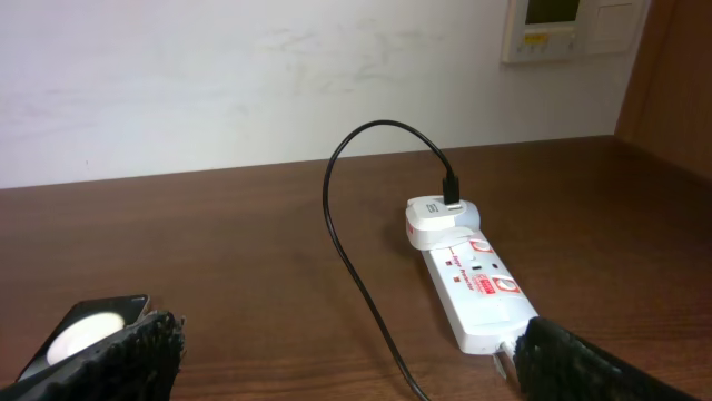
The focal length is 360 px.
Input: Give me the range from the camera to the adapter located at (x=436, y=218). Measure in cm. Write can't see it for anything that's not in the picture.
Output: 34.7
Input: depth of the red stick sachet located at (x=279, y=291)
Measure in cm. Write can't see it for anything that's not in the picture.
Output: can't see it
